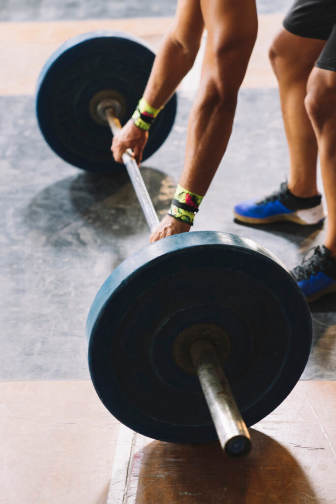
Input: Can you tell how far the black weight plate at (180, 305) is from the camera? [m]
Output: 1.49m
Input: Hey, which is nearer the camera, the neon yellow wristband at (185, 205) or the blue athletic sneaker at (281, 209)?
Output: the neon yellow wristband
Input: Which is nearer to us in this shot, pixel (225, 271) or pixel (69, 123)?
Output: pixel (225, 271)
